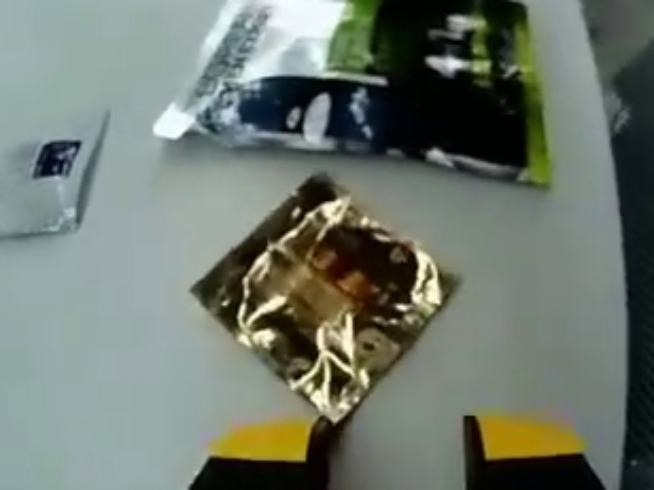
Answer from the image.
Looking at this photo, what's the depth of the small silver sachet @ column 45, row 172 in inches? Round it.
6 inches
Report the point-to-point distance between the gold foil sachet @ column 323, row 289 and the small silver sachet @ column 45, row 172. [inches] Round it.
5 inches
